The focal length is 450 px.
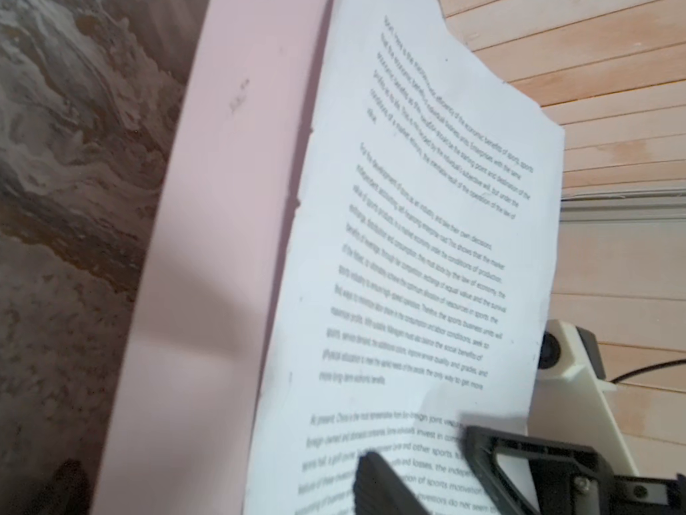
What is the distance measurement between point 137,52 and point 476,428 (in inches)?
8.35

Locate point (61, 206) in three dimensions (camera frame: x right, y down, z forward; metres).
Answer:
(-0.061, -0.010, 0.085)

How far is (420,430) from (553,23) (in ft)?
1.595

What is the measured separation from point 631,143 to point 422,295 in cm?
67.0

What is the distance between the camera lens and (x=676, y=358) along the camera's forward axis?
2.737 feet

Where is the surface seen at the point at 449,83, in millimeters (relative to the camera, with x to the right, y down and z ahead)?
(43, -70, 208)

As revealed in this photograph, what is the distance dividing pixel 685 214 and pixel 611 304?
0.549ft

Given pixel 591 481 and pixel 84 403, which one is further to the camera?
pixel 591 481

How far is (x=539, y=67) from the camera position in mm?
606

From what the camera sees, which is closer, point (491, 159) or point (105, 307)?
point (105, 307)

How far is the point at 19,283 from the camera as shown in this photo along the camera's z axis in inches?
3.05

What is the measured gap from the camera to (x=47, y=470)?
0.278 ft

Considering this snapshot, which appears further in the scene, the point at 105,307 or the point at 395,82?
the point at 395,82

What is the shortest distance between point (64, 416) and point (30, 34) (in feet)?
0.253

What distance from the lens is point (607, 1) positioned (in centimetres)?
51.9

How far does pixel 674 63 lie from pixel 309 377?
2.088 feet

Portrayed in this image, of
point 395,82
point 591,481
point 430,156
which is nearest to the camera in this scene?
point 395,82

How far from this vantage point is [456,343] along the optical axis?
0.235 metres

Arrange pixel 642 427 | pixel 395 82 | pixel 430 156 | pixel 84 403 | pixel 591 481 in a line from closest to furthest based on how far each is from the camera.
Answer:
pixel 84 403 → pixel 395 82 → pixel 430 156 → pixel 591 481 → pixel 642 427

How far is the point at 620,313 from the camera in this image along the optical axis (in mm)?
871

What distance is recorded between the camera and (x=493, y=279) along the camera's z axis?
25.5cm

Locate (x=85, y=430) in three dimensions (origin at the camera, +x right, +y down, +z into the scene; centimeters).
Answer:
(-5.8, 3.7, 9.4)

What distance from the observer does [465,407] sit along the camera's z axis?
0.243 m
